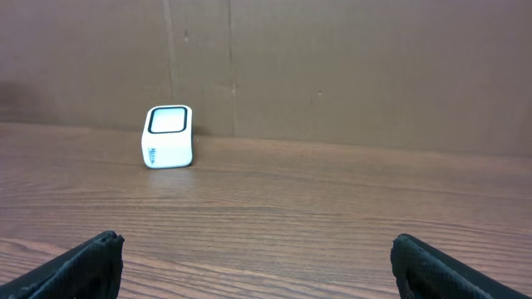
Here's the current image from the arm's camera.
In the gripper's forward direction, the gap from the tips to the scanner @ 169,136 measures 394 mm.
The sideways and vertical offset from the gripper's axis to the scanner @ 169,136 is 179 mm to the left and 117 mm down.
